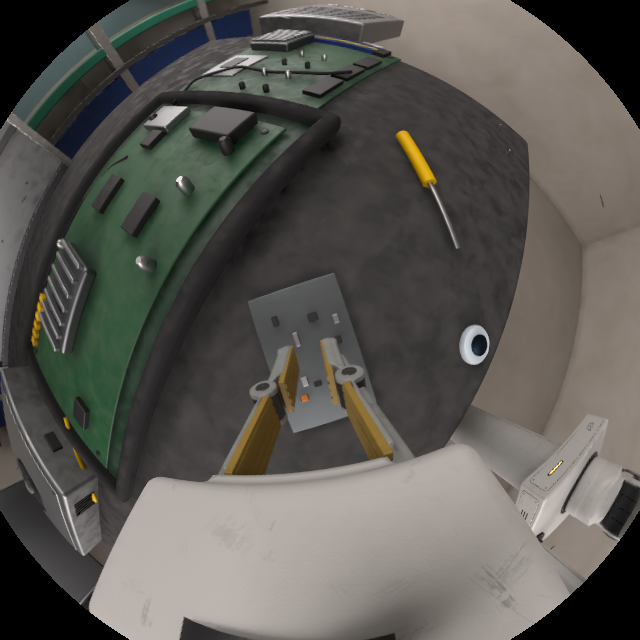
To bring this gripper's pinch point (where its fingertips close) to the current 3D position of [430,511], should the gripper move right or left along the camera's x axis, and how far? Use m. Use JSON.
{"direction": "right", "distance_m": 0.029}

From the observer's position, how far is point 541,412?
1.039 metres

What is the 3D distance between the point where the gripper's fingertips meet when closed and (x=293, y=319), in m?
0.141

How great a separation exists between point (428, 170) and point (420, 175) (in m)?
0.018

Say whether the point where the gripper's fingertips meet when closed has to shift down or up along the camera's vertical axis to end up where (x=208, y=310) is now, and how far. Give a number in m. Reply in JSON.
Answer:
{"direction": "up", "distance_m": 0.049}

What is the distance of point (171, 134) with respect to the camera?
300mm

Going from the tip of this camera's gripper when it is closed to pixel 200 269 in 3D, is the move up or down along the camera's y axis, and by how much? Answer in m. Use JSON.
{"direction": "up", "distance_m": 0.102}

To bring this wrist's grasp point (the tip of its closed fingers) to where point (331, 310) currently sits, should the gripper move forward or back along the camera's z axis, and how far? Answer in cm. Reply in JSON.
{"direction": "forward", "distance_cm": 13.5}

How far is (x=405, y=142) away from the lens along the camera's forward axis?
309 mm

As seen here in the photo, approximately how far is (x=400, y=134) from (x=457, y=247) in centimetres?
25.1

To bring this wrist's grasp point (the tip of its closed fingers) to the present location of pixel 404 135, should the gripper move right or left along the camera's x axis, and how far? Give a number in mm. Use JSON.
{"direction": "right", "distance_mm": 170}

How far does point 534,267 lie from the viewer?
1092 millimetres

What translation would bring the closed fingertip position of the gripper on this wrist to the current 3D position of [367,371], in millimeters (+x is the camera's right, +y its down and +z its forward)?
(74, 37, 132)

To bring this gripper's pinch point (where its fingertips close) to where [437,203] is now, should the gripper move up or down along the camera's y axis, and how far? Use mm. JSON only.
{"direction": "up", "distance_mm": 233}

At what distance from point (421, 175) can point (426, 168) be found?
1.8 centimetres

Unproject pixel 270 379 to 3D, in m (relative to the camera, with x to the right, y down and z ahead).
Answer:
(-0.031, 0.037, 0.134)

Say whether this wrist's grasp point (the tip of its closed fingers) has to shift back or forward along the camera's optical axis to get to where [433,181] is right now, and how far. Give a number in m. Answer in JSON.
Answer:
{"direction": "forward", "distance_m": 0.139}

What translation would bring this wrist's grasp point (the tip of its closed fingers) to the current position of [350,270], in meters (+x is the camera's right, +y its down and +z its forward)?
(0.052, -0.106, 0.147)

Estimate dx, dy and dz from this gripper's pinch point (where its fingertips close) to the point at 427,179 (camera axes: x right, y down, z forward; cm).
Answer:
(19.3, -27.7, 13.5)

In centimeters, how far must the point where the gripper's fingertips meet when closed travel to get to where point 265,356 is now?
14.7
